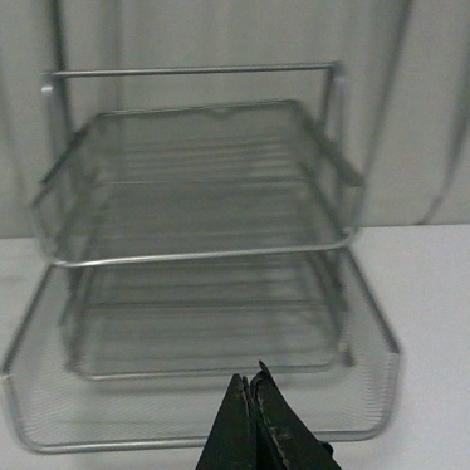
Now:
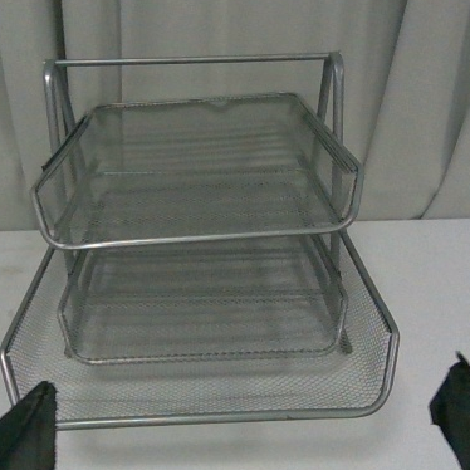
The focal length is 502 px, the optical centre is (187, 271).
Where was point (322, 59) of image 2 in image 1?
[324, 69]
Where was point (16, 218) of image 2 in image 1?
[17, 225]
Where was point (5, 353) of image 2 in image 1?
[6, 374]
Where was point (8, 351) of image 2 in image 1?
[8, 371]
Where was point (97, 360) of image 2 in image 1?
[99, 375]
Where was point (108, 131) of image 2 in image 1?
[109, 140]
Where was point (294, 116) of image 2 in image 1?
[296, 123]
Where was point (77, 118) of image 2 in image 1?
[77, 127]
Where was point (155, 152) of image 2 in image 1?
[156, 159]
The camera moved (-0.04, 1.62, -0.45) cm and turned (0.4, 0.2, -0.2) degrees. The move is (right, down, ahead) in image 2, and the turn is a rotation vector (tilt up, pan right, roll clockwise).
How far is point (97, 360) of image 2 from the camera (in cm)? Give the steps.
In image 1: (99, 375)
Lens distortion: small
With the camera's turn undone = (99, 375) rotated by (-0.4, -0.2, 0.2) degrees = (97, 378)
Parallax in y = 378 - 360 = 18 px
Pixels from centre = 378 - 271 = 107 px
Depth = (focal length * move down - pixels from centre * move ahead) / parallax = (502 * 1.62 - 107 * (-0.45)) / 18 = (813.24 - (-48.15)) / 18 = 861.39 / 18 = 47.9 cm
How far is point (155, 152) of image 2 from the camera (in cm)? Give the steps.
In image 1: (156, 159)
Lens distortion: small
With the camera's turn undone = (156, 159) rotated by (-0.4, -0.2, 0.2) degrees = (155, 163)
Parallax in y = 163 - 152 = 11 px
Pixels from centre = 163 - 271 = -108 px
Depth = (focal length * move down - pixels from centre * move ahead) / parallax = (502 * 1.62 - (-108) * (-0.45)) / 11 = (813.24 - 48.6) / 11 = 764.64 / 11 = 69.5 cm
